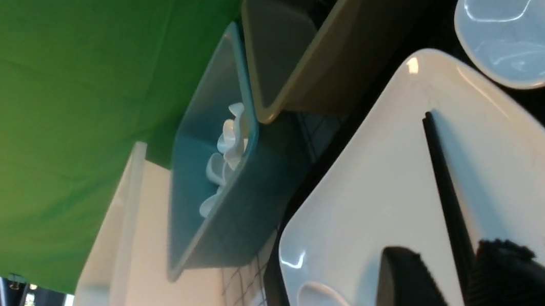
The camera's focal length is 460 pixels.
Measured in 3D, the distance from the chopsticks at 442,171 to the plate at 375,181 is 7.6 cm.
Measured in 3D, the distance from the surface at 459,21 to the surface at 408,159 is 10.4 cm.
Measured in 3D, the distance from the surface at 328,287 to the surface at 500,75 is 22.0 cm.
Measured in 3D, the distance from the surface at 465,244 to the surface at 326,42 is 18.3 cm.
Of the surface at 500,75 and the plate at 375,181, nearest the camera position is the surface at 500,75.
